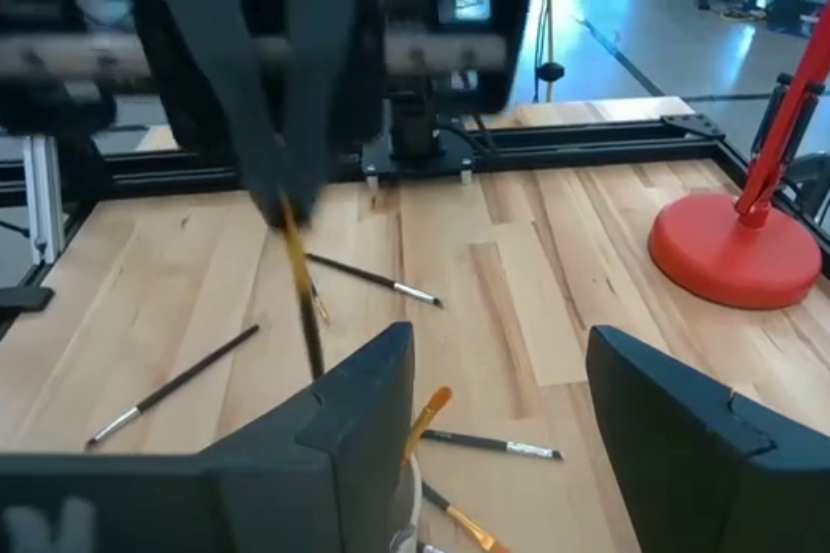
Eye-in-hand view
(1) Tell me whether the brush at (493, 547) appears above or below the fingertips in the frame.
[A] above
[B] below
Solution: [B] below
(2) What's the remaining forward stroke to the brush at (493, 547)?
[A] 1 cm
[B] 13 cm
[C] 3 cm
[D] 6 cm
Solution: [B] 13 cm
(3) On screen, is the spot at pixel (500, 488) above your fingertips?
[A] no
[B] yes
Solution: [A] no
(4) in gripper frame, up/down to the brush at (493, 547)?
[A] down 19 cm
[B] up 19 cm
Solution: [A] down 19 cm
